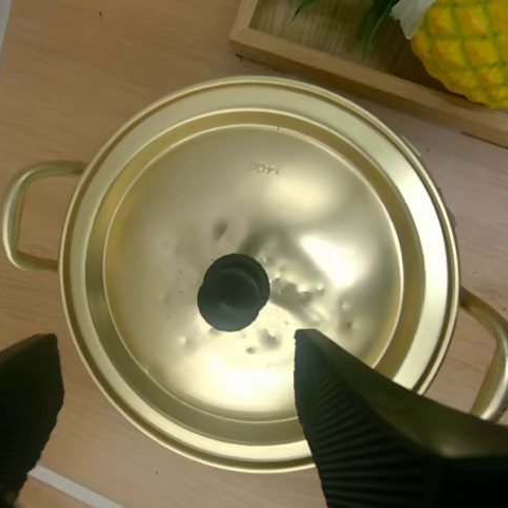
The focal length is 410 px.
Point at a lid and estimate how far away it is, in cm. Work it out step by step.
Pixel: (254, 211)
Endpoints: (93, 376), (418, 161)
Size in pixels = √((418 - 93)² + (376 - 161)²) = 390 px
Real size ≈ 17.0 cm
Distance = focal length × real size / size in pixels = 410 × 17.0 / 390 = 17.9 cm
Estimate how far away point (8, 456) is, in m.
0.090
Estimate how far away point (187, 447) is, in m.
0.189
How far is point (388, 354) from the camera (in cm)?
17.0
